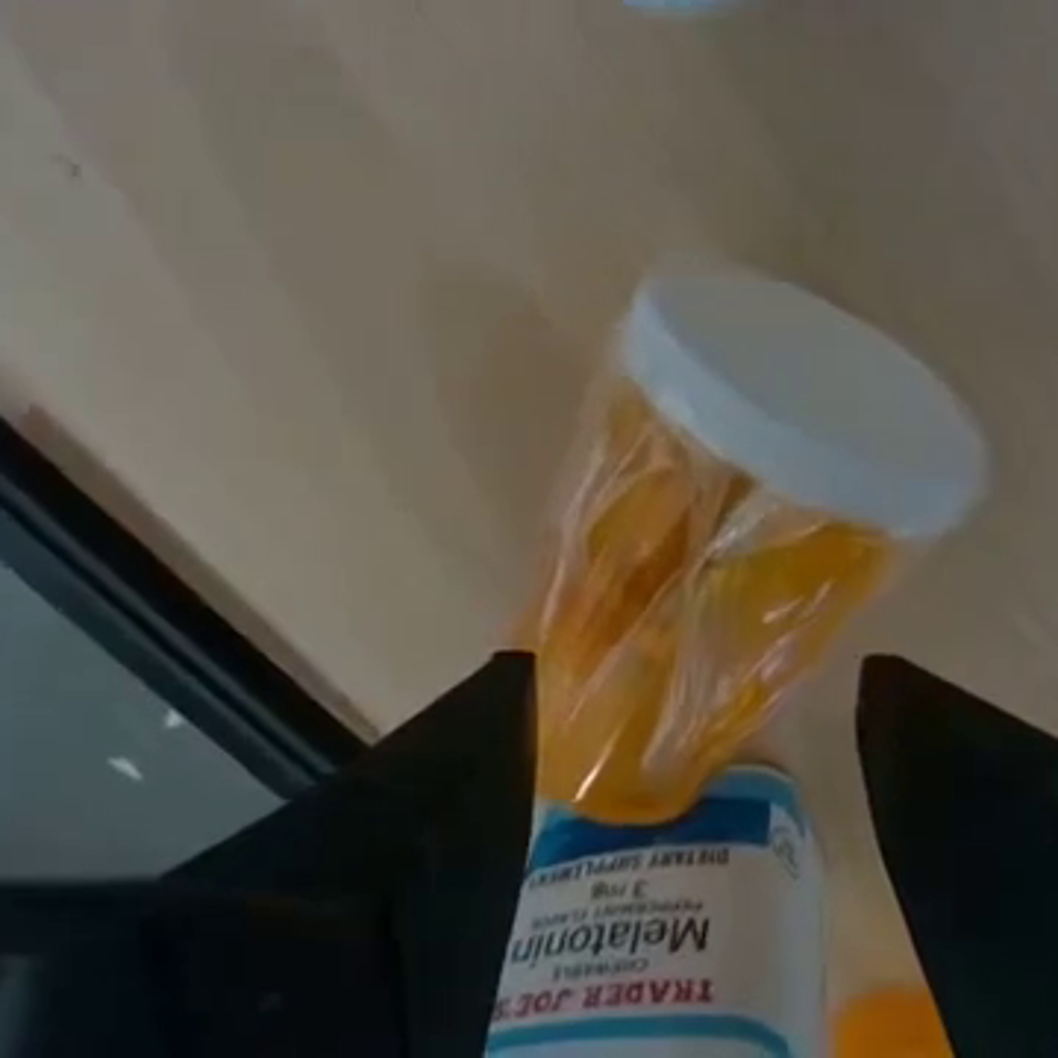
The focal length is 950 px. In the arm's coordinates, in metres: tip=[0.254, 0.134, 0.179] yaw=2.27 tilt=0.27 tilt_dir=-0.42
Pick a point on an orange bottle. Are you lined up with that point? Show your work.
Orange bottle: at (727, 545)
Going straight down, the gripper lands at: (735, 639)
Error right in the picture ≈ -0.002 m
Error up in the picture ≈ 0.013 m
Picture right, in the arm's axes = (cos(yaw), sin(yaw)) = (cos(2.27), sin(2.27)) = (-0.644, 0.765)
Picture up, in the arm's axes = (-sin(yaw), cos(yaw)) = (-0.765, -0.644)
Move = error right × picture right + error up × picture up = -0.002 × (-0.644, 0.765) + 0.013 × (-0.765, -0.644) = (-0.009, -0.010) m
Goal = tip + move = (0.254, 0.134) + (-0.009, -0.010) = (0.245, 0.124) m
Length of the move = √((-0.009)² + (-0.010)²) = 0.013 m
Lined up (within 0.02 m)? 0.013 < 0.02, so yes
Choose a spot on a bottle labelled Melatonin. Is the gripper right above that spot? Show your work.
Bottle labelled Melatonin: at (653, 947)
Going straight down, the gripper lands at: (735, 639)
Error right in the picture ≈ -0.009 m
Error up in the picture ≈ -0.050 m
Picture right, in the arm's axes = (cos(yaw), sin(yaw)) = (cos(2.27), sin(2.27)) = (-0.644, 0.765)
Picture up, in the arm's axes = (-sin(yaw), cos(yaw)) = (-0.765, -0.644)
Move = error right × picture right + error up × picture up = -0.009 × (-0.644, 0.765) + (-0.050) × (-0.765, -0.644) = (0.044, 0.025) m
Goal = tip + move = (0.254, 0.134) + (0.044, 0.025) = (0.298, 0.159) m
Length of the move = √(0.044² + 0.025²) = 0.051 m
Lined up (within 0.02 m)? 0.051 ≥ 0.02, so no
